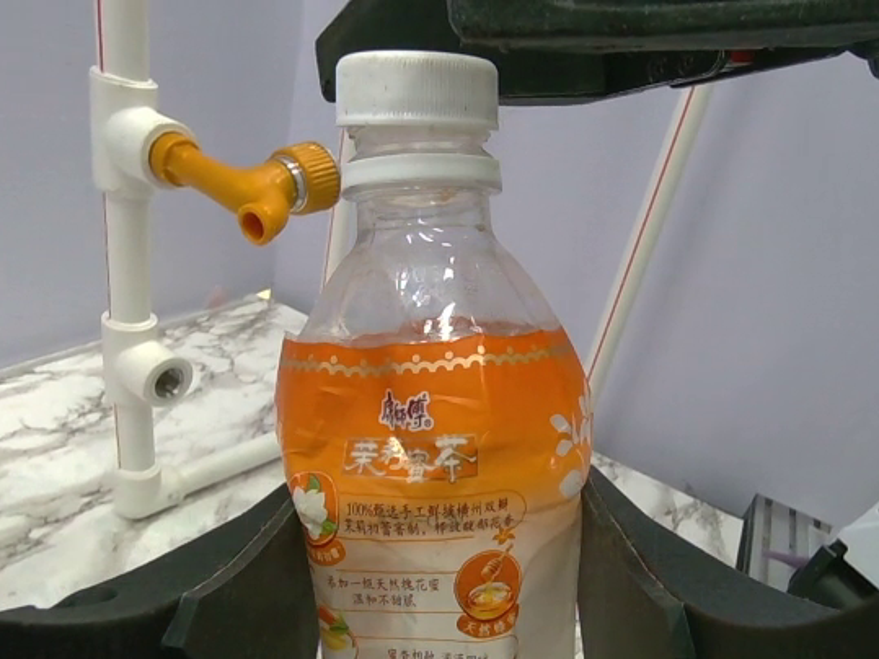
(1) Would the orange valve handle need a longer hook than the whitish round plastic cap located at [384, 88] to pull it in to the camera?
Solution: Yes.
(2) Looking from the bottom of the picture upward, is the bottle located at [434, 420] seen earlier than the orange valve handle?
Solution: Yes.
(3) Told to pick the object farther left in the photo, which should the robot choose: the bottle located at [434, 420] or the orange valve handle?
Solution: The orange valve handle.
(4) Would the test x > width / 2 evaluate to true for the orange valve handle?
Solution: No.
(5) Under the rule 'ignore the orange valve handle unless it is the farther of it and the bottle located at [434, 420] from the lens', is the orange valve handle ignored?
Solution: No.
(6) If fog creeps into the image from the bottom edge, which of the bottle located at [434, 420] or the orange valve handle is swallowed first?
Solution: The bottle.
